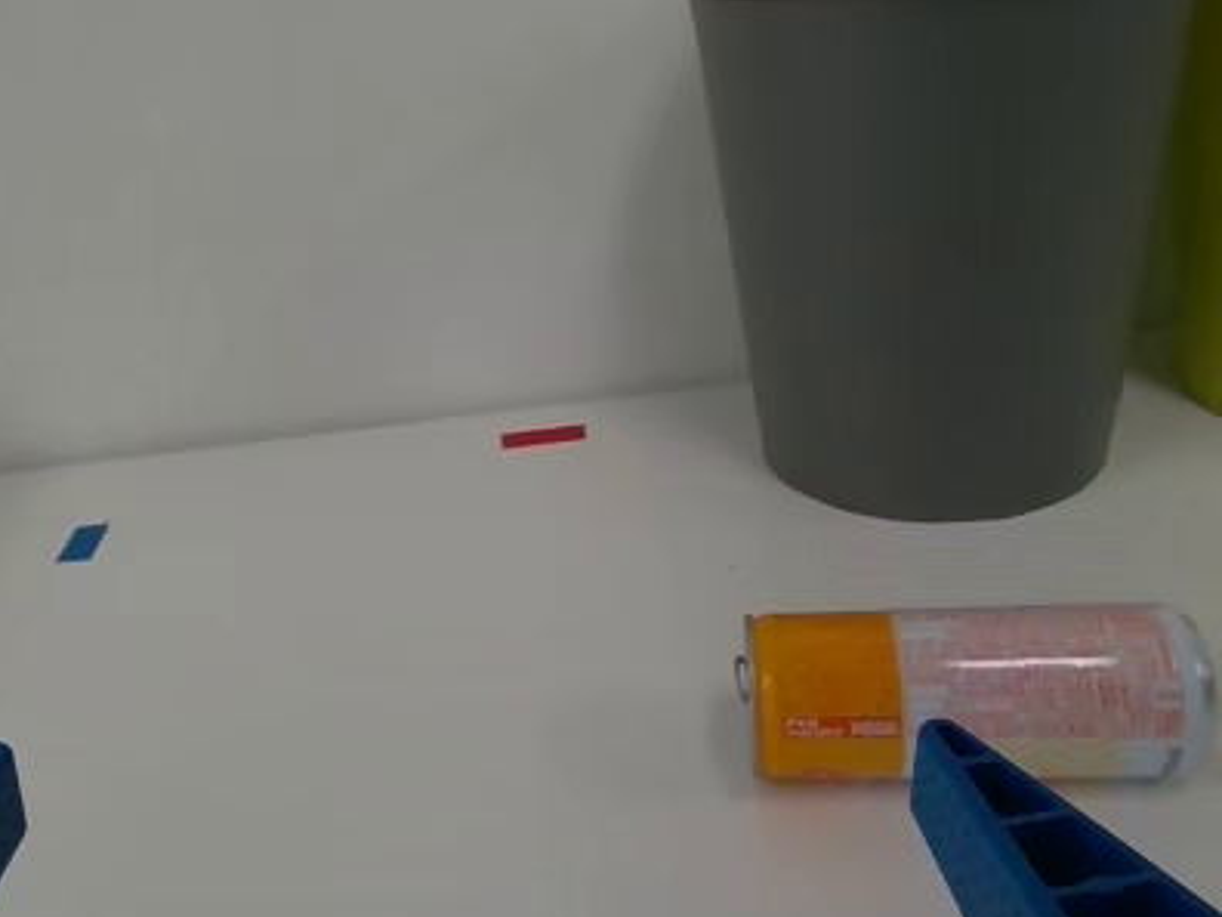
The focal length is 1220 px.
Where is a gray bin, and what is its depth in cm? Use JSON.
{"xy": [948, 248], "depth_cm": 46.2}
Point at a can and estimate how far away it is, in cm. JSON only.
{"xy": [979, 693], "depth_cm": 35.8}
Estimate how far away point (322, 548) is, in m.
0.585
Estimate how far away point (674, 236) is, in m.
0.654
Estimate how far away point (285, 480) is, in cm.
65.9
